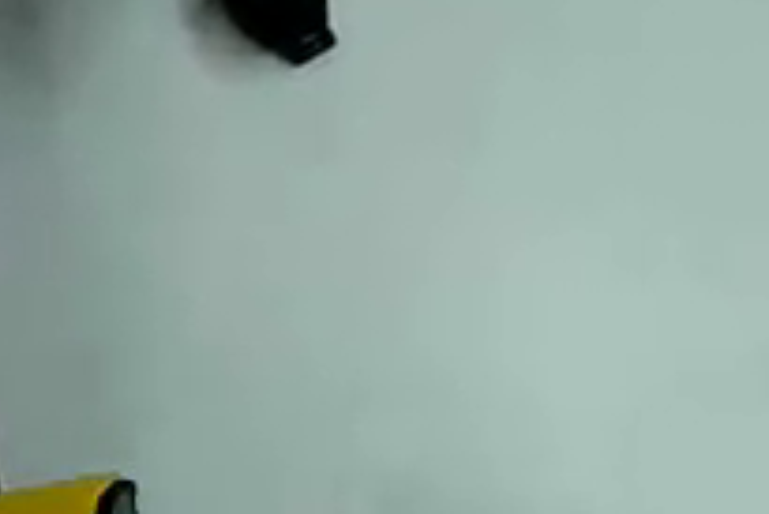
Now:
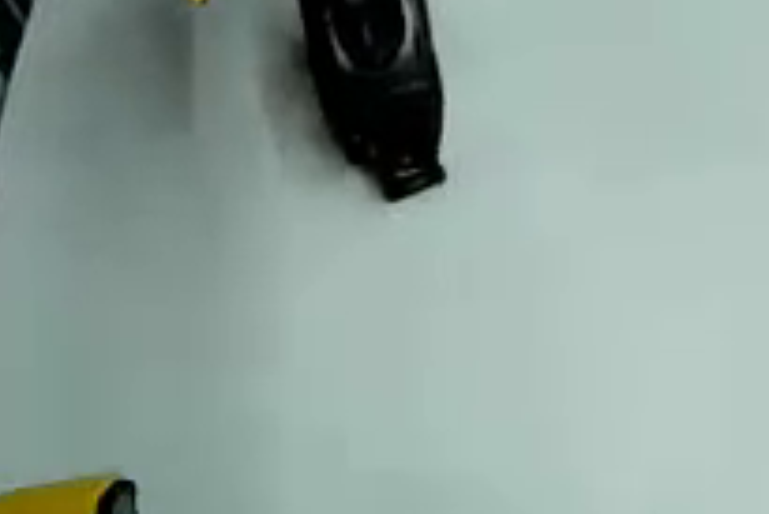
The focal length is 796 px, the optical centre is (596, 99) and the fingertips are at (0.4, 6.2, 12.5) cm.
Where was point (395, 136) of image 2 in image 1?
[294, 19]
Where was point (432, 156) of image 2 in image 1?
[324, 25]
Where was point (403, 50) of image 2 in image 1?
out of view
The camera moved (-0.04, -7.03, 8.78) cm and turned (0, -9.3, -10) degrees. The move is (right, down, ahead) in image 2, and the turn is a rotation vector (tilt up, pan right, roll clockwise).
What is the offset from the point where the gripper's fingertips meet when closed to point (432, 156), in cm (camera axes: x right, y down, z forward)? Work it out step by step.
Match in image 1: (324, 25)
Lens distortion: small
Corrected for the turn = (324, 25) rotated by (0, 9.3, 10) degrees = (477, -5)
Disparity in y = -5 − 156 = -161 px
Pixels from centre = -5 − 99 = -104 px
Depth = (focal length × move down − pixels from centre × move ahead) / disparity = (796 × (-7.03) − (-104) × 8.78) / (-161) = (-5595.88 − (-913.12)) / (-161) = -4682.76 / (-161) = 29.1 cm
Right of the camera = (x − centre x) × depth / focal length = (432 − 596) × 29.1 / 796 = -6.0 cm
Down from the camera = (y − centre y) × depth / focal length = (156 − 99) × 29.1 / 796 = 2.1 cm
From the fingertips = (right, down, depth) − fingertips = (-6.0, 2.1, 29.1) − (0.4, 6.2, 12.5) = (-6.4, -4.1, 16.6) cm
Between the fingers? no
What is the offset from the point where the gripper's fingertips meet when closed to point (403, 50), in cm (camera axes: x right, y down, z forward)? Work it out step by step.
Match in image 1: out of view, so can't triangulate
Depth by eye ≈ 27.6 cm
Right of the camera ≈ -6.9 cm
Down from the camera ≈ -1.7 cm
From the fingertips = (right, down, depth) − fingertips = (-6.9, -1.7, 27.6) − (0.4, 6.2, 12.5) = (-7.3, -7.9, 15.1) cm
Between the fingers? no
